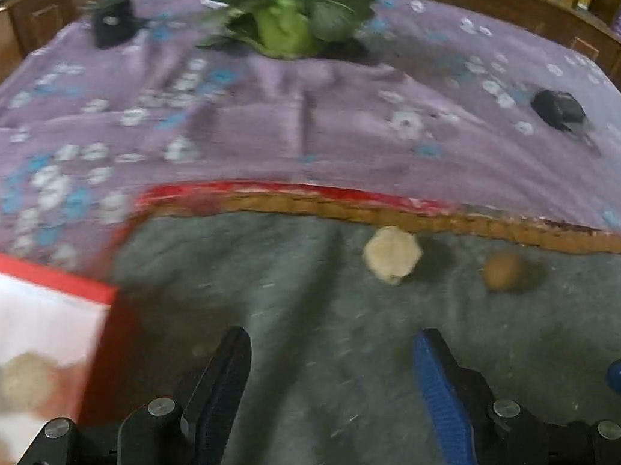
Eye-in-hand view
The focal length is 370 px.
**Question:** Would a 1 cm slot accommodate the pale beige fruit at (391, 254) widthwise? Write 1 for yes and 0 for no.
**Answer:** 0

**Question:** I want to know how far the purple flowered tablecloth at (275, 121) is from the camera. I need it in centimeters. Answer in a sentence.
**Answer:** The purple flowered tablecloth at (275, 121) appears at a camera distance of 25.6 cm.

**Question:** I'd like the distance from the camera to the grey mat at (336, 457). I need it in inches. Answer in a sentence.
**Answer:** From the lens, the grey mat at (336, 457) is about 5.3 in away.

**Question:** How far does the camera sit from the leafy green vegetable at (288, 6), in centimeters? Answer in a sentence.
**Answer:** The distance from the camera to the leafy green vegetable at (288, 6) is 26.7 cm.

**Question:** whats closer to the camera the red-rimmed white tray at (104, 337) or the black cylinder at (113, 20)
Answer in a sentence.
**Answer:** Between the red-rimmed white tray at (104, 337) and the black cylinder at (113, 20), the one that comes first in depth is the red-rimmed white tray.

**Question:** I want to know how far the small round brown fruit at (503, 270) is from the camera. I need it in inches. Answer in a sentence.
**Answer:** In this image, the depth of the small round brown fruit at (503, 270) is roughly 6.9 in.

